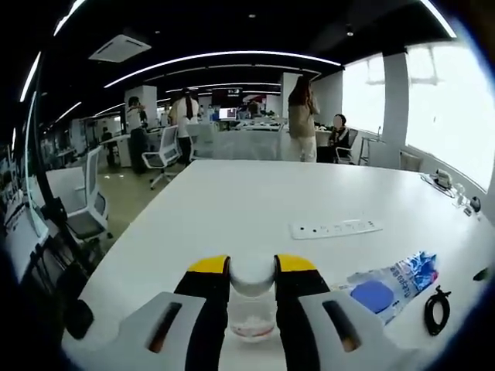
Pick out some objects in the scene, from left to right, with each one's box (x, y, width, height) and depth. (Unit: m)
1. white office chair: [142, 126, 38, 64], 2.123 m
2. white office chair: [189, 124, 27, 36], 2.216 m
3. computer monitor: [219, 107, 18, 14], 3.121 m
4. clear plastic container: [227, 288, 49, 55], 0.185 m
5. white power strip: [289, 220, 94, 20], 0.384 m
6. white office chair: [336, 128, 22, 37], 2.460 m

